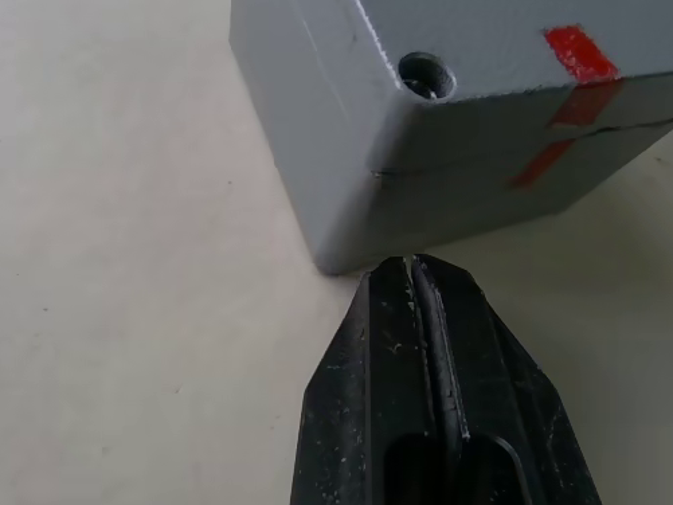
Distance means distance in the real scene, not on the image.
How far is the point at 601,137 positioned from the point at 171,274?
0.088 metres

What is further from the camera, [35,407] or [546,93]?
[35,407]

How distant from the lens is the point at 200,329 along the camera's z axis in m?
0.107

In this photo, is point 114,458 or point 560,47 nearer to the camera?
point 560,47

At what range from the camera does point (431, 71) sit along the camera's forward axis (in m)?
0.067

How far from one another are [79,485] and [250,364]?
0.115 ft

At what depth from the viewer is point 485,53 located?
0.225 ft

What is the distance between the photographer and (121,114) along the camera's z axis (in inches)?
4.79

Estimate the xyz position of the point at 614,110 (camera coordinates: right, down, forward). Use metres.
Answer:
(0.046, -0.024, 0.085)

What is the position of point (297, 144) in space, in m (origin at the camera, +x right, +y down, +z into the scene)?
(-0.007, -0.020, 0.099)

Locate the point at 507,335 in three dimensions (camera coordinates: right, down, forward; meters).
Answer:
(0.023, 0.011, 0.071)

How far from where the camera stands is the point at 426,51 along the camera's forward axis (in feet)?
0.215

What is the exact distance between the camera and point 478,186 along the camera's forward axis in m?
0.094

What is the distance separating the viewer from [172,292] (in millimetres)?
108

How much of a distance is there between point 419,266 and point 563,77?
0.119ft

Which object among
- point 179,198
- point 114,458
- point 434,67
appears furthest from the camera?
point 179,198

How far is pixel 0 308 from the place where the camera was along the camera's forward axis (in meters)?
0.101

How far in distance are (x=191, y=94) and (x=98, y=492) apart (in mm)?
87

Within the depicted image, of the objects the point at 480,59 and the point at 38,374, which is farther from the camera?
the point at 38,374

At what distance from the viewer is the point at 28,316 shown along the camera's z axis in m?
0.101

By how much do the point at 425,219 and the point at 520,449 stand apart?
2.02 inches

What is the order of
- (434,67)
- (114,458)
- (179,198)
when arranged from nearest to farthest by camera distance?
(434,67) → (114,458) → (179,198)
